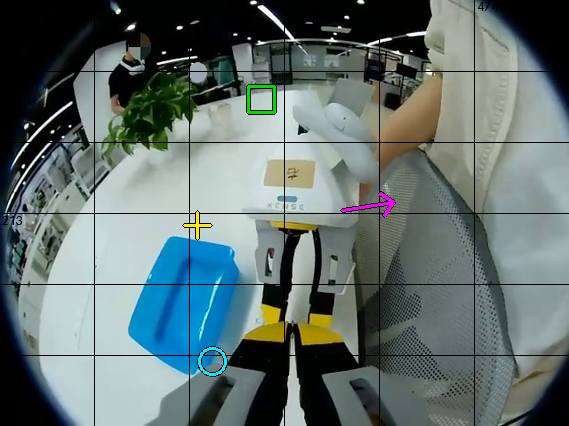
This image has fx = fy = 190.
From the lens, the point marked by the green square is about 1023 mm away.
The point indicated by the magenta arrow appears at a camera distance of 264 mm.
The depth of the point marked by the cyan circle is 182 mm.
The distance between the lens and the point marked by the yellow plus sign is 329 mm.
